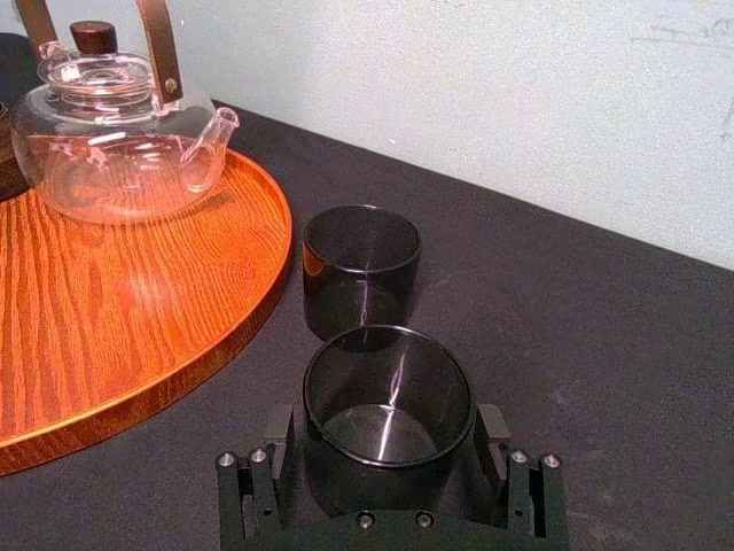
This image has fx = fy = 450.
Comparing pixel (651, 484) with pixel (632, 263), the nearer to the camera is pixel (651, 484).
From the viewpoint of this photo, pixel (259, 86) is 51 cm away.
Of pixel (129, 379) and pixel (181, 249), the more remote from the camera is pixel (181, 249).
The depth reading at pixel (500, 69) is 37 cm.
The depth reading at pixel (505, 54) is 36 cm.
